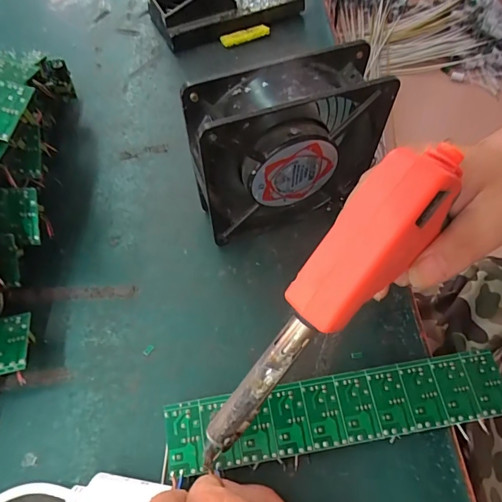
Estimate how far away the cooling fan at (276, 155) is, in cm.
27.1
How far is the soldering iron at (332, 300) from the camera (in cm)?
18.4
